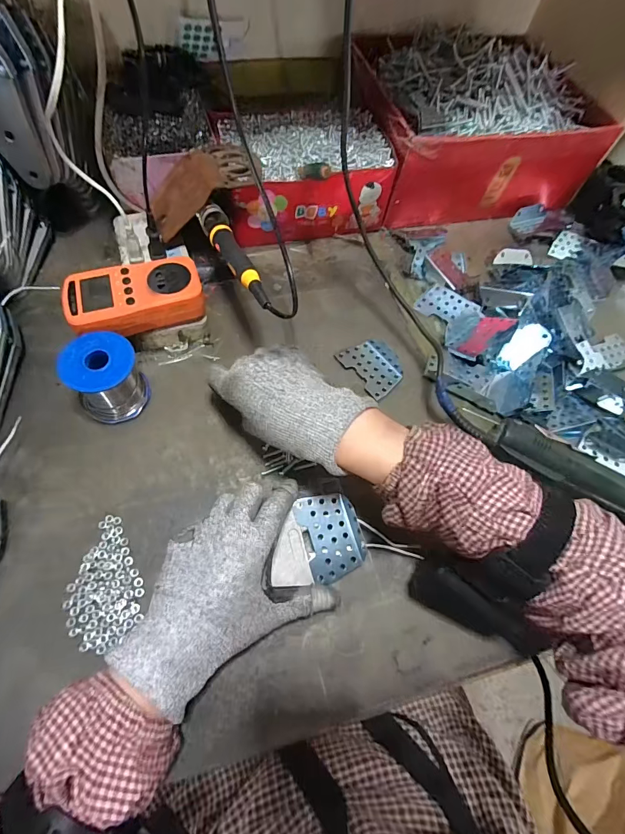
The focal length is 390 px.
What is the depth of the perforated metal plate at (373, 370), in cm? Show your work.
Endpoints: (347, 348), (389, 394)
Real size ~ 6.9 cm
Apparent size = sqrt((389 - 347)**2 + (394 - 348)**2) = 62 px
Distance from the camera = focal length * real size / apparent size = 390 * 6.9 / 62 = 43.4 cm
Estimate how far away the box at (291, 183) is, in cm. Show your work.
Endpoints: (219, 141), (388, 141)
Real size ~ 22.2 cm
Apparent size = 388 - 219 = 169 px
Distance from the camera = focal length * real size / apparent size = 390 * 22.2 / 169 = 51.2 cm
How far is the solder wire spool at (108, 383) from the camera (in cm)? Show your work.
Endpoints: (84, 333), (121, 423)
Real size ~ 9.1 cm
Apparent size = sqrt((121 - 84)**2 + (423 - 333)**2) = 97 px
Distance from the camera = focal length * real size / apparent size = 390 * 9.1 / 97 = 36.6 cm
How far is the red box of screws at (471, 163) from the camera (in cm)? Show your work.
Endpoints: (381, 129), (621, 129)
Real size ~ 34.4 cm
Apparent size = 621 - 381 = 240 px
Distance from the camera = focal length * real size / apparent size = 390 * 34.4 / 240 = 55.9 cm
